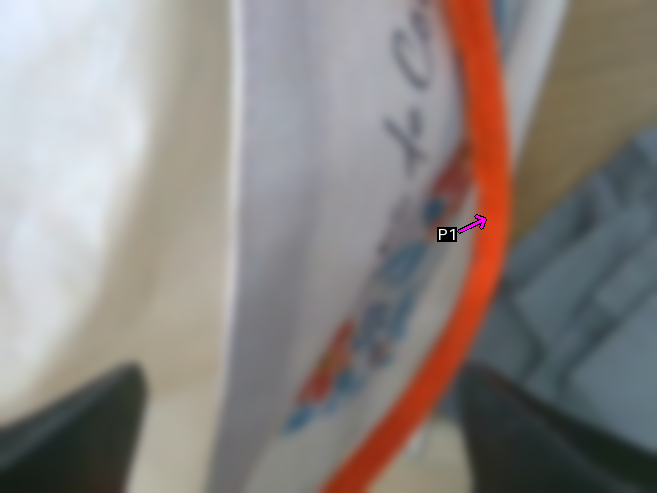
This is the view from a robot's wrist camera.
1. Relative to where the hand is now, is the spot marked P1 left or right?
right
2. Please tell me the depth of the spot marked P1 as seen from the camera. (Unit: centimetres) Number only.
22.4
